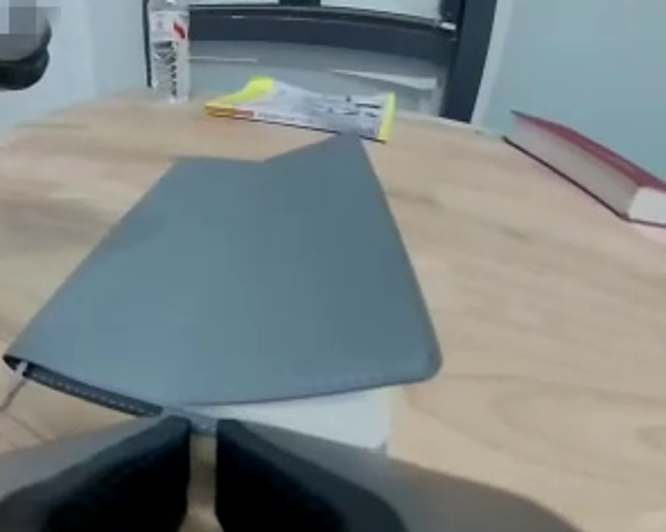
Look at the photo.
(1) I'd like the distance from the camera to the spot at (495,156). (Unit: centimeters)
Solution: 50.0 cm.
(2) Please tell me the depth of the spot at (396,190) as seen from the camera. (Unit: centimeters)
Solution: Approximately 32.1 cm.
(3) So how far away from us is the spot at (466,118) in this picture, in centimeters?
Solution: Somewhere near 93.0 cm.
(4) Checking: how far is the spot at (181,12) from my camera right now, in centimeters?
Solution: About 43.5 cm from the camera.
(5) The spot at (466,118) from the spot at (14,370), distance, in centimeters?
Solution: About 107.0 cm, straight-line.
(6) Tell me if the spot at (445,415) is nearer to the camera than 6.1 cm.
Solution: No.
